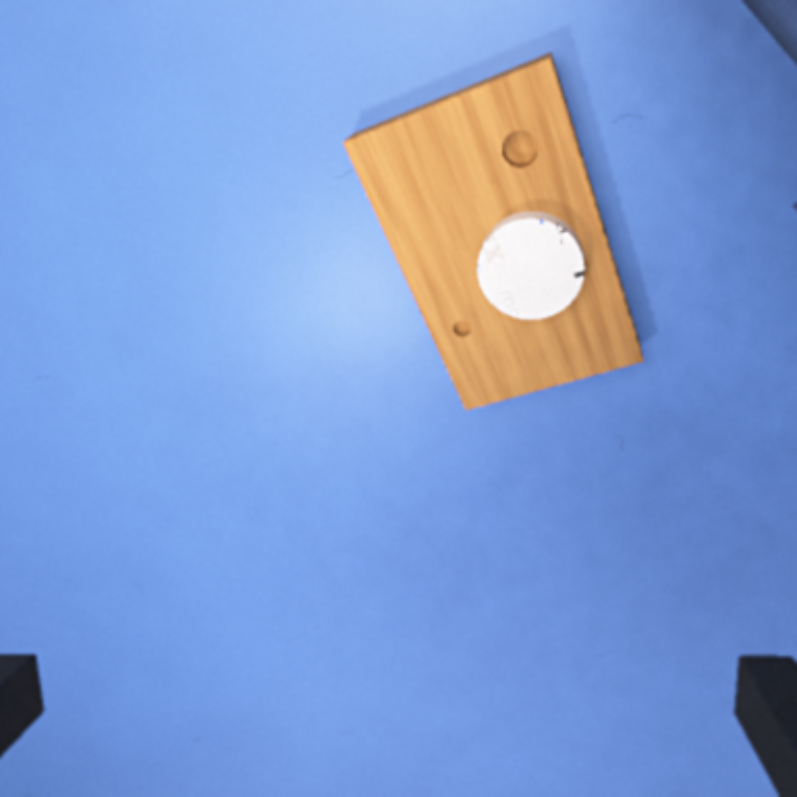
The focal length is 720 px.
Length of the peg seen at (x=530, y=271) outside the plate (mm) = 8
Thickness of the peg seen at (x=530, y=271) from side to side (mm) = 35
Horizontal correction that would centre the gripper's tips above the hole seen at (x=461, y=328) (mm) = 20
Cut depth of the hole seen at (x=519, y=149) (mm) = 6
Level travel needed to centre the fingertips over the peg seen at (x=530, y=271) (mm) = 18
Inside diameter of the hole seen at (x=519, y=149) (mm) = 11
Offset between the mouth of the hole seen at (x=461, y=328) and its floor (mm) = 3
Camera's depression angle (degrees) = 56
